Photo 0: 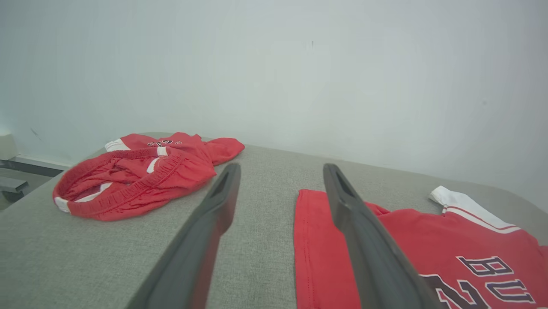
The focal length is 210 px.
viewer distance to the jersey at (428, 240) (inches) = 11
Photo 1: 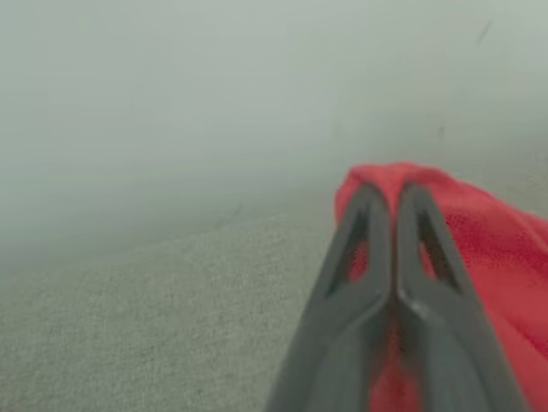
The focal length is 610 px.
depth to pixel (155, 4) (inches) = 15
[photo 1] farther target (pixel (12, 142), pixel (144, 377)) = pixel (12, 142)
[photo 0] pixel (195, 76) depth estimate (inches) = 23
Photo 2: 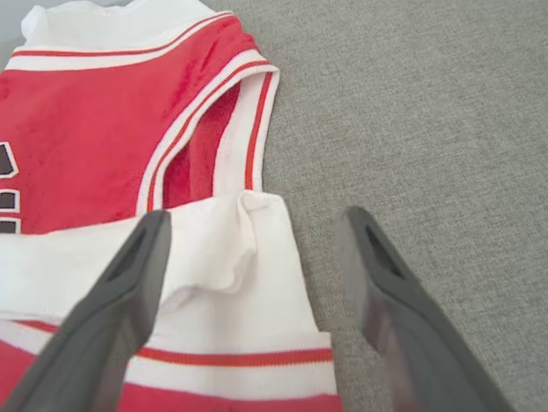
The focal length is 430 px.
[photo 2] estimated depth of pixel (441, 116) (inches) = 8
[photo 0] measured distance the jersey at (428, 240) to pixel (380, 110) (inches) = 18
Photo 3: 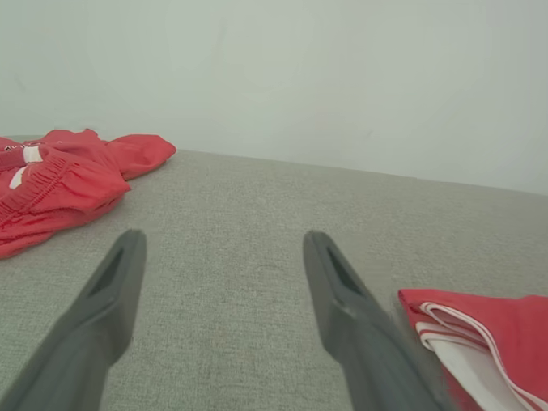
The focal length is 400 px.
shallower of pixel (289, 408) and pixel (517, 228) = pixel (289, 408)
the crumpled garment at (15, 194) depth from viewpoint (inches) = 10
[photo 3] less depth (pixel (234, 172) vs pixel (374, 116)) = pixel (234, 172)
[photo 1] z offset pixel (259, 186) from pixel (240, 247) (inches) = 7
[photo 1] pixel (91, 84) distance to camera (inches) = 16
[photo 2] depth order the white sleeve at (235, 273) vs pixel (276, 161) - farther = pixel (276, 161)
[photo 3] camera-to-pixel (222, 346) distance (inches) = 9
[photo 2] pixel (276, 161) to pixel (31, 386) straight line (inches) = 6
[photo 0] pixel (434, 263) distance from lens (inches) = 10
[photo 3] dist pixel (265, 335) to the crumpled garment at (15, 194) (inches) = 8
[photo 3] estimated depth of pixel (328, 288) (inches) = 4
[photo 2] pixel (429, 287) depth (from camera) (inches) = 6
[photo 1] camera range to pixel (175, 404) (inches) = 9
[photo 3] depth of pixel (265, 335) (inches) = 9
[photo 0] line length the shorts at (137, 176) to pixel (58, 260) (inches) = 5
